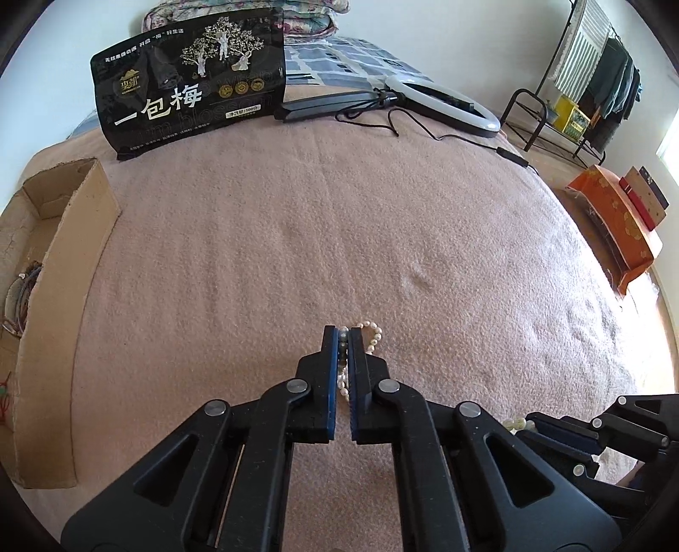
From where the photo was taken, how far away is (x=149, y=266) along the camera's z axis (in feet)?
0.520

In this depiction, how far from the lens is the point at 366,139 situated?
0.291 meters

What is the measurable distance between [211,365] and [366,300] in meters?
0.107

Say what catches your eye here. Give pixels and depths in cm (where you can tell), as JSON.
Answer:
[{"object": "bed", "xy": [297, 237], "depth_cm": 19.2}, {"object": "pearl necklace", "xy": [370, 335]}]

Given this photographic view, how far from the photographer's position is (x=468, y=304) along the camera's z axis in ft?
0.598

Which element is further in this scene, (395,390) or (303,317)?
(303,317)

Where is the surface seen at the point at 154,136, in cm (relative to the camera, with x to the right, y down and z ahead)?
(-22.2, -15.6, 22.6)

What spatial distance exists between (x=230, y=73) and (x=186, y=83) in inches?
2.13

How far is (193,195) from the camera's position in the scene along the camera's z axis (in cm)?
20.2

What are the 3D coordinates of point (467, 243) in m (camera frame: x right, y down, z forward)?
(0.115, -0.022, 0.218)

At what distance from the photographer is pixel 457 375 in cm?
15.1

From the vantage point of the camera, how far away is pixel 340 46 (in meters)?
0.772

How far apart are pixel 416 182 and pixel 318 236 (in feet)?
0.432

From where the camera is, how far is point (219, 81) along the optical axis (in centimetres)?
22.5

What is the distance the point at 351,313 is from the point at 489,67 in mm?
2127

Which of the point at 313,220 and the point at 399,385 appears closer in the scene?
the point at 399,385

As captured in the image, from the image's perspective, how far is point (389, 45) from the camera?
1124 millimetres

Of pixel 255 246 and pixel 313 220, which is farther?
pixel 313 220
